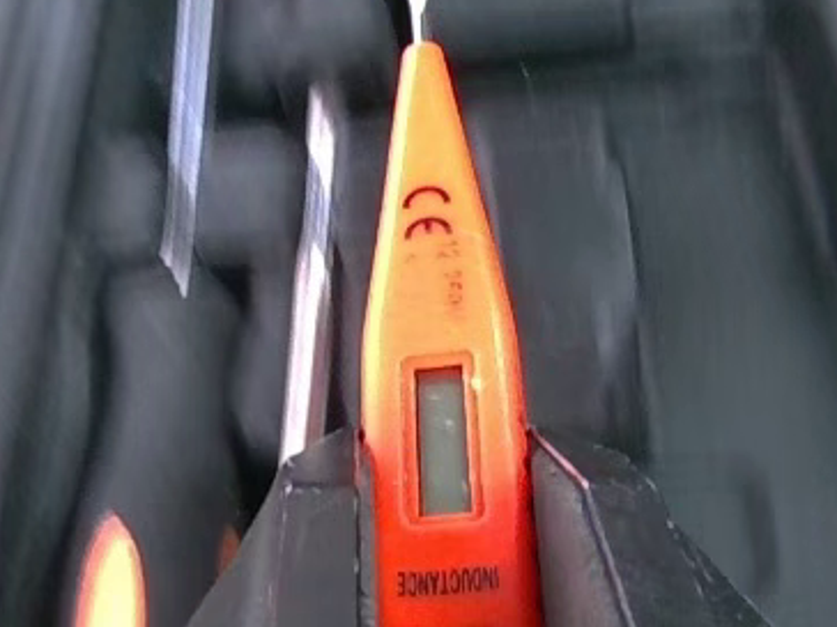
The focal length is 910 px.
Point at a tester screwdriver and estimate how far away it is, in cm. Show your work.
Position in the image: (442, 435)
Edges: (365, 453), (526, 443)
Size in pixels = √((526 − 365)² + (453 − 443)²) = 161 px
Physical size ≈ 1.6 cm
Distance from the camera = focal length × physical size ÷ size in pixels = 910 × 1.6 ÷ 161 = 9.0 cm
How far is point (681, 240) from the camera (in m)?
0.13
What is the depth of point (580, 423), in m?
0.11
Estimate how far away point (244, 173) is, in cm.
13.2
